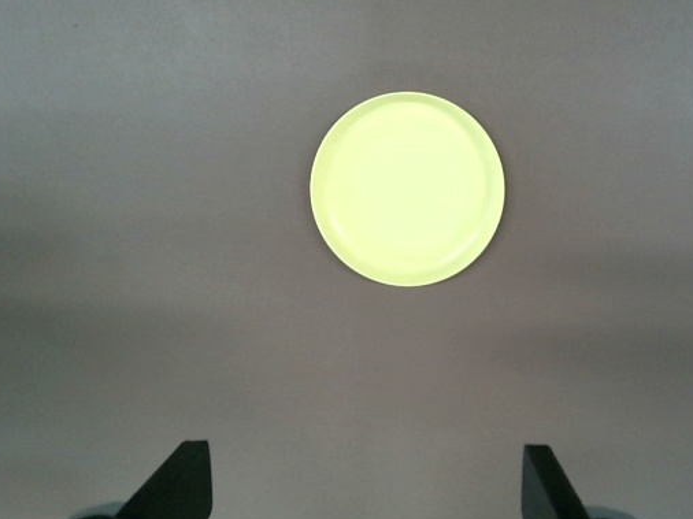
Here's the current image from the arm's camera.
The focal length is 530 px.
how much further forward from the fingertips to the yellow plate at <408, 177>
14.5 in
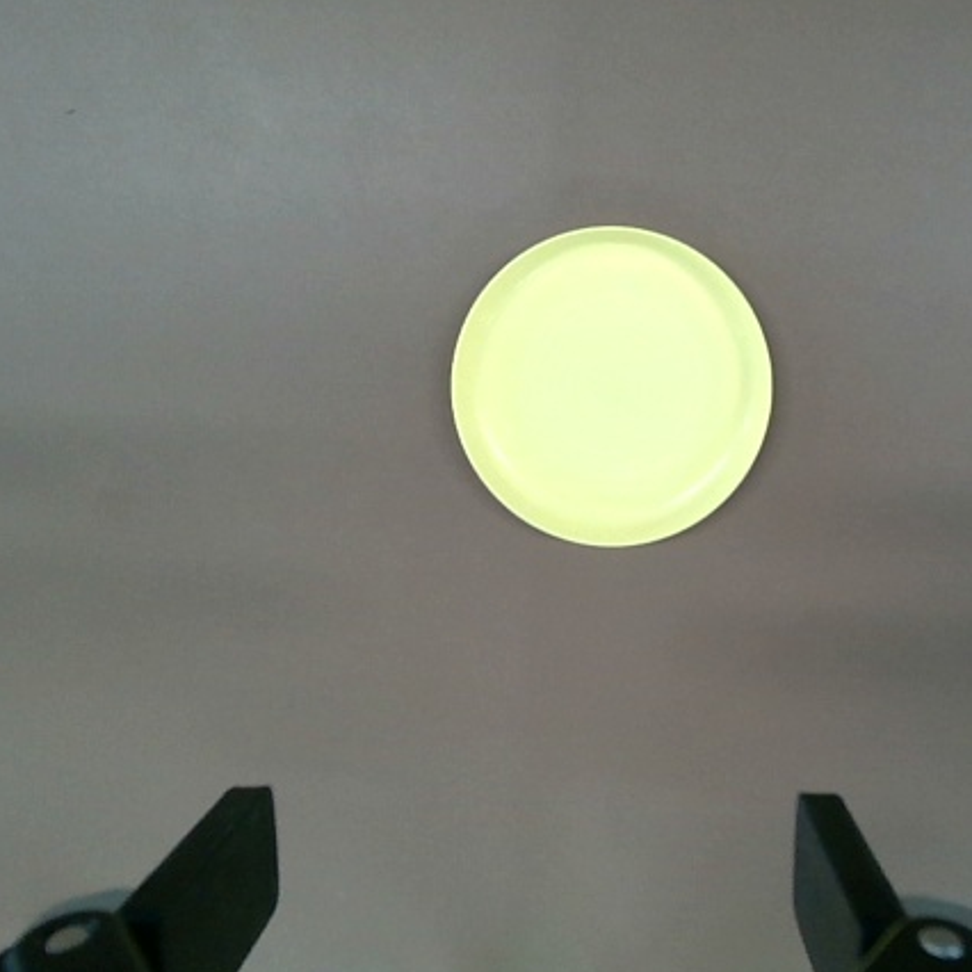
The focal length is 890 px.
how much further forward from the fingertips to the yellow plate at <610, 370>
14.6 in
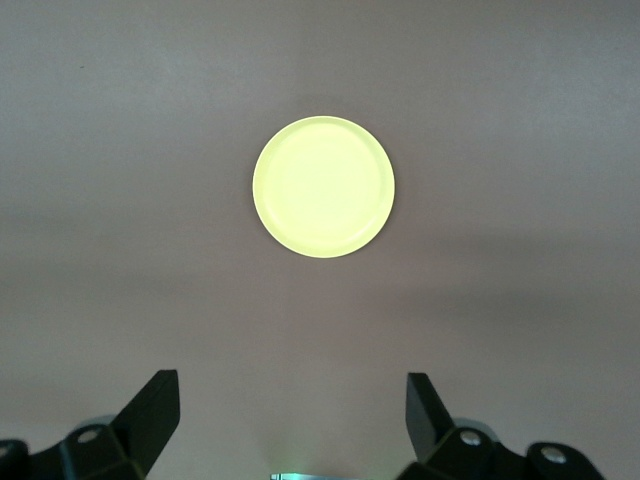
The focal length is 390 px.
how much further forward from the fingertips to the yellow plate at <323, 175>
14.5 in
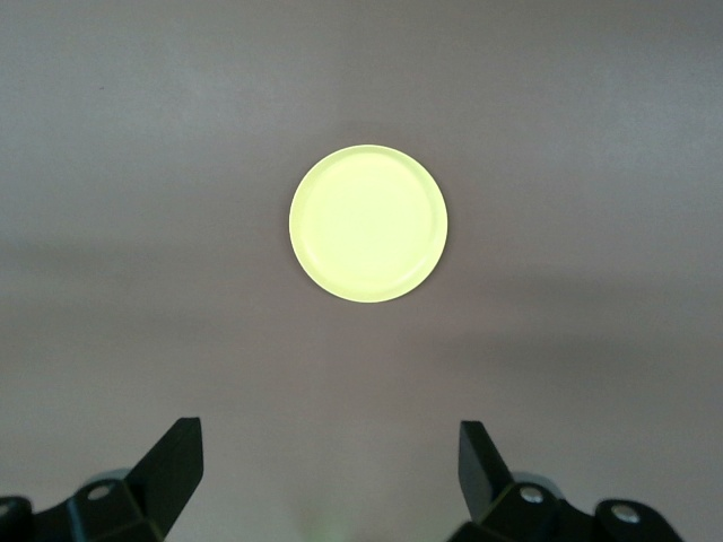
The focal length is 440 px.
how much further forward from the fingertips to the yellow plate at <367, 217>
14.7 in
